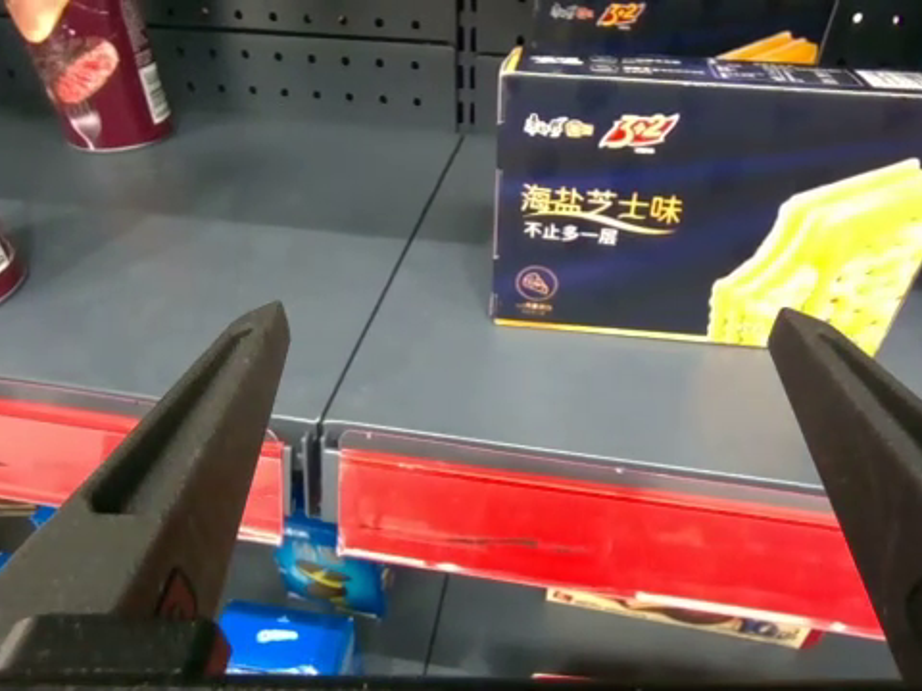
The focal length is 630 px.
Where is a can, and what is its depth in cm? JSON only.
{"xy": [83, 35], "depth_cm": 34.7}
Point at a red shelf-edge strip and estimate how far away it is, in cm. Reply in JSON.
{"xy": [12, 450], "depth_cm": 23.8}
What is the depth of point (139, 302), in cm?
27.3
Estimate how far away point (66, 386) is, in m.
0.234
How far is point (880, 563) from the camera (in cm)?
8.7
